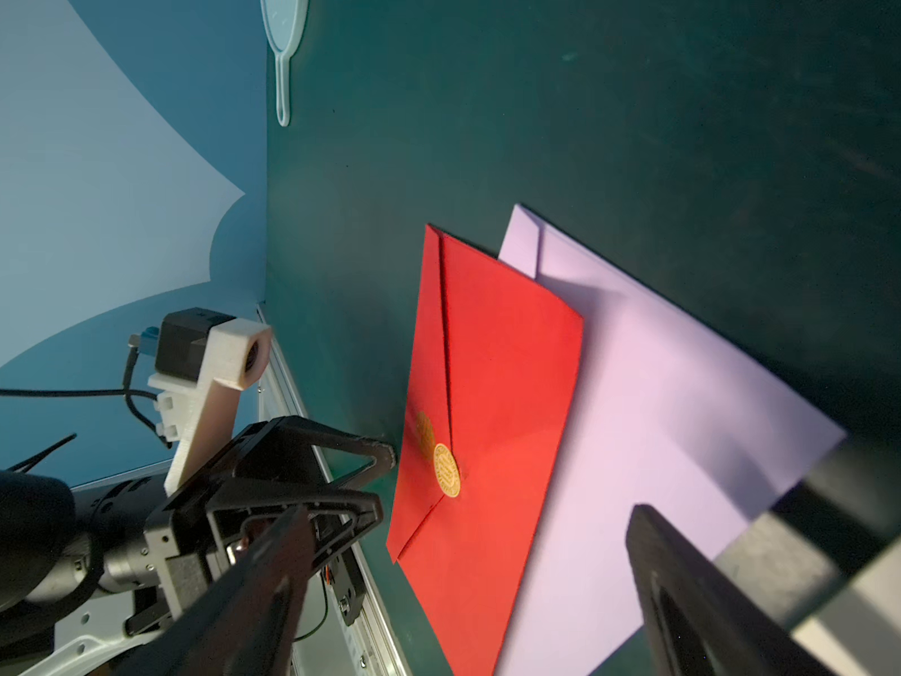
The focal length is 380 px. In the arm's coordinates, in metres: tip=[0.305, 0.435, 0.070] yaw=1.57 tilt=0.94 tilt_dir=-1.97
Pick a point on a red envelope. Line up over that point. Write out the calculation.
Red envelope: at (495, 353)
Where the gripper would land: (595, 457)
Error right in the image ≈ -0.048 m
Error up in the image ≈ 0.026 m
Image right, in the arm's axes = (cos(yaw), sin(yaw)) = (cos(1.57), sin(1.57)) = (0.001, 1.000)
Image up, in the arm's axes = (-sin(yaw), cos(yaw)) = (-1.000, 0.001)
Move = error right · image right + error up · image up = -0.048 · (0.001, 1.000) + 0.026 · (-1.000, 0.001) = (-0.026, -0.048) m
New position = tip + move = (0.305, 0.435) + (-0.026, -0.048) = (0.279, 0.387) m
Distance to move = √((-0.026)² + (-0.048)²) = 0.055 m
Lined up to begin with (within 0.02 m)? 0.055 ≥ 0.02, so no
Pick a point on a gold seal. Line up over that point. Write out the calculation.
Gold seal: at (446, 470)
Where the gripper would land: (595, 457)
Error right in the image ≈ -0.087 m
Error up in the image ≈ -0.043 m
Image right, in the arm's axes = (cos(yaw), sin(yaw)) = (cos(1.57), sin(1.57)) = (0.001, 1.000)
Image up, in the arm's axes = (-sin(yaw), cos(yaw)) = (-1.000, 0.001)
Move = error right · image right + error up · image up = -0.087 · (0.001, 1.000) + (-0.043) · (-1.000, 0.001) = (0.043, -0.087) m
New position = tip + move = (0.305, 0.435) + (0.043, -0.087) = (0.348, 0.348) m
Distance to move = √(0.043² + (-0.087)²) = 0.097 m
Lined up to begin with (within 0.02 m)? 0.097 ≥ 0.02, so no
